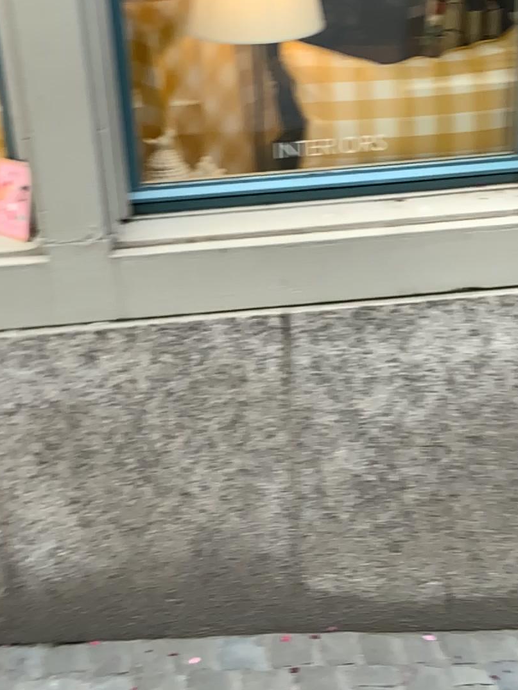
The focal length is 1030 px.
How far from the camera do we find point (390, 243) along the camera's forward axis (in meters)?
2.02

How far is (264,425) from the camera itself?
6.99 feet

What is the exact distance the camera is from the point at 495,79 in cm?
215

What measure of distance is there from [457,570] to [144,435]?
0.77 meters

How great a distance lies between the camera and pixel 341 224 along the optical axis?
2040mm

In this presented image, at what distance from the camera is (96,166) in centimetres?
189

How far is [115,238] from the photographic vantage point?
1973 mm

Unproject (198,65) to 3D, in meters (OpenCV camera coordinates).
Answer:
(-0.13, -0.62, 2.23)

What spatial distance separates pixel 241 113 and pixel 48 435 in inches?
33.4

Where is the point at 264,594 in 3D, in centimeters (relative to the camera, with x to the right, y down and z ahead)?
(1, 55, 230)

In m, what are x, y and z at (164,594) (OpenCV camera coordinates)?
(-0.21, 0.54, 2.28)

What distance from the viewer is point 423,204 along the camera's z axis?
209 centimetres

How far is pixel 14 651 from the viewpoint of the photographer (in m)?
2.24

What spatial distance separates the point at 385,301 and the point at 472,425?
0.34m

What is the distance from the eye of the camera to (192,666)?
7.29ft
